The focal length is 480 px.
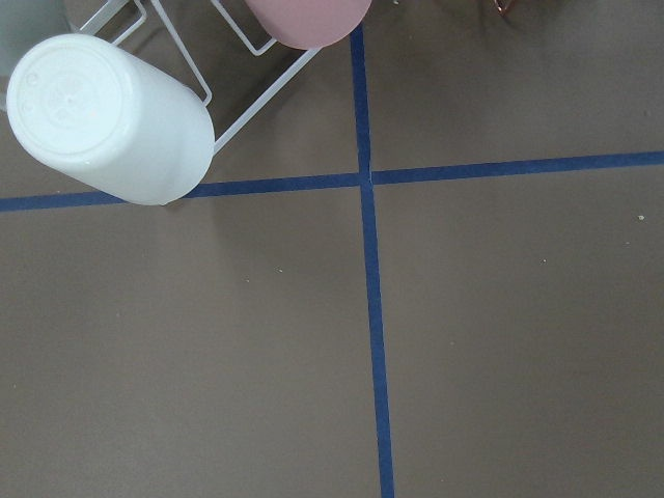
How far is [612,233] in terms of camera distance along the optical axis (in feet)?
1.15

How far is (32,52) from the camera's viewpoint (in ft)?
0.64

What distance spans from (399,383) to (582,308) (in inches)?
5.65

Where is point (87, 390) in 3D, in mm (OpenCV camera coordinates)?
(-185, 105, 363)

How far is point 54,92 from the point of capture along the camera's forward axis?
19.4 cm

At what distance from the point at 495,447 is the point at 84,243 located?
34.1 cm

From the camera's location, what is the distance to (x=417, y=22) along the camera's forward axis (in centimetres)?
35.1

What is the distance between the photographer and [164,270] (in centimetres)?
36.0

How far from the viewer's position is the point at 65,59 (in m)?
0.19

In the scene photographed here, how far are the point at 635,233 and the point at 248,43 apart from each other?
312 millimetres

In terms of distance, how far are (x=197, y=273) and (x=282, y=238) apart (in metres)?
0.07

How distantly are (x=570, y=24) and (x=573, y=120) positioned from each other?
2.75 inches

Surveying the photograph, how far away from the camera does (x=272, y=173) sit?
0.36 m

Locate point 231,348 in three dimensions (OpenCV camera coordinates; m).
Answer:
(-0.075, 0.072, 0.360)

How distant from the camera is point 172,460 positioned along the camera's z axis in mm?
363

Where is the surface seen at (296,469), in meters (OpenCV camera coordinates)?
(-0.027, 0.162, 0.360)

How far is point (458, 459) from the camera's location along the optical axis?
1.167 ft

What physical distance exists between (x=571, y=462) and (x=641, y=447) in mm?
52
